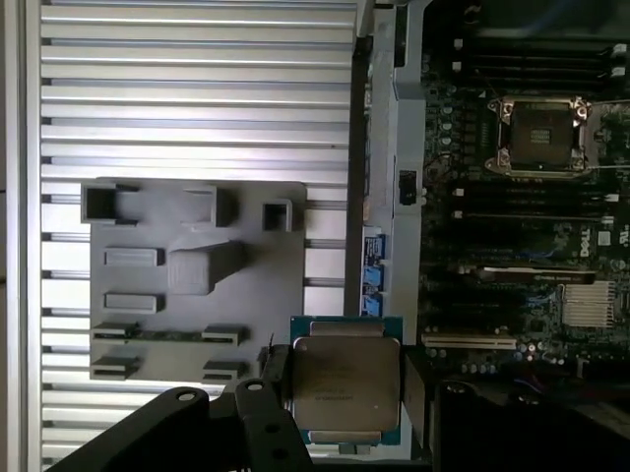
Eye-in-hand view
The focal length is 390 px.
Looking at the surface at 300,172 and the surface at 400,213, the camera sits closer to the surface at 400,213.
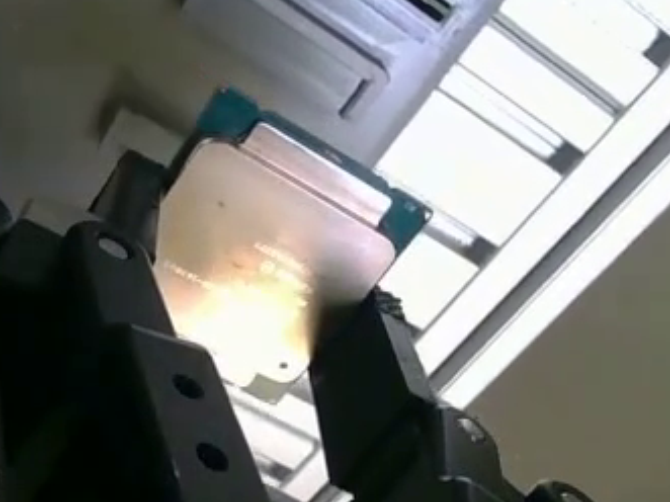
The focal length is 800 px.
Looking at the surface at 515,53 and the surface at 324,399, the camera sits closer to the surface at 324,399.
